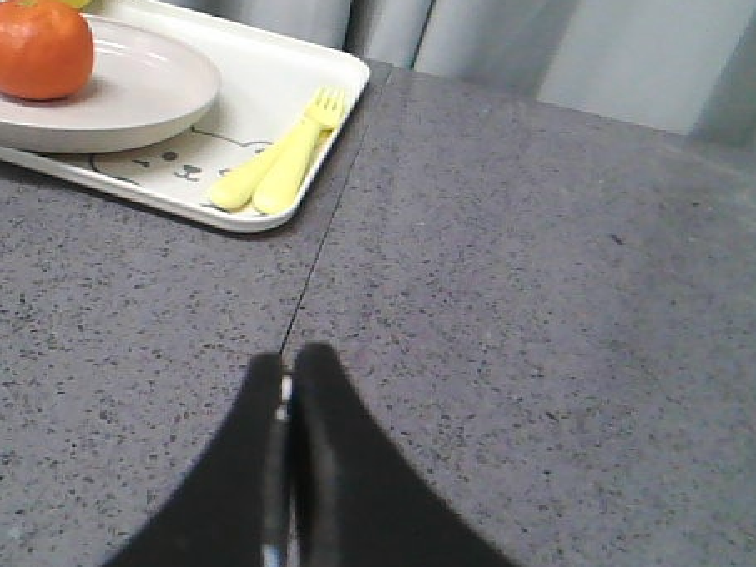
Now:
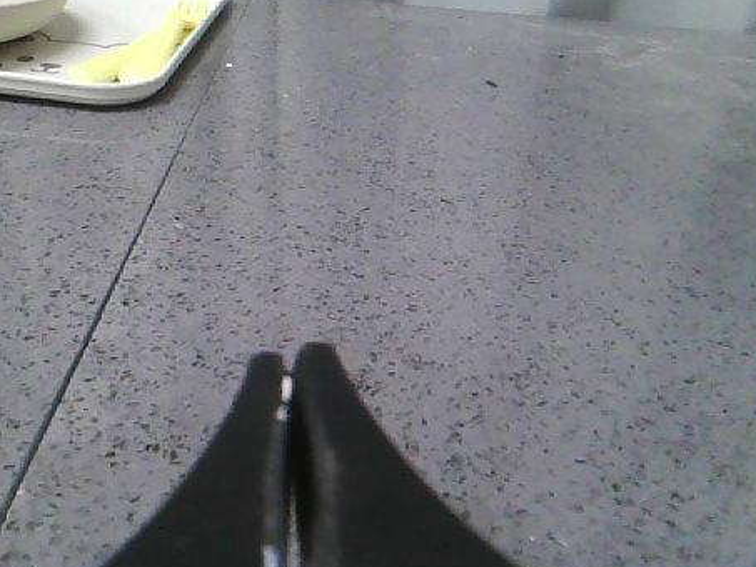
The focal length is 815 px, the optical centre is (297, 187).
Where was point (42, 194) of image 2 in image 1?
[173, 352]
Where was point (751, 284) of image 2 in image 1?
out of view
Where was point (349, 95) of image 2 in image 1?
[470, 240]
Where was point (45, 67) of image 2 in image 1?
[187, 171]
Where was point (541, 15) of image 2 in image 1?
[682, 135]
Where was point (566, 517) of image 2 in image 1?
out of view
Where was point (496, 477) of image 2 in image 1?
out of view
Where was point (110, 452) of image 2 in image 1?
out of view
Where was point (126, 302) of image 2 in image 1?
hidden
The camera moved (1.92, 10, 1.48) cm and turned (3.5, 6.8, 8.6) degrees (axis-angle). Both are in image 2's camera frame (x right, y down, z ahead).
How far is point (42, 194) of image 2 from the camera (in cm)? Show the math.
In image 1: (173, 352)
Lens distortion: small
Corrected for the turn = (173, 352) rotated by (-3.5, -6.8, -8.6) degrees = (101, 434)
Disparity in y = 434 − 194 = 240 px
Pixels from centre = 434 − 187 = 247 px
Depth = (focal length × move down − pixels from centre × move ahead) / disparity = (815 × 10 − 247 × 1.48) / 240 = (8150 − 365.56) / 240 = 7784.44 / 240 = 32.4 cm
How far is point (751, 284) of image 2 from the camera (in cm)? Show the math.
In image 1: out of view, so can't triangulate
Depth ≈ 29.7 cm
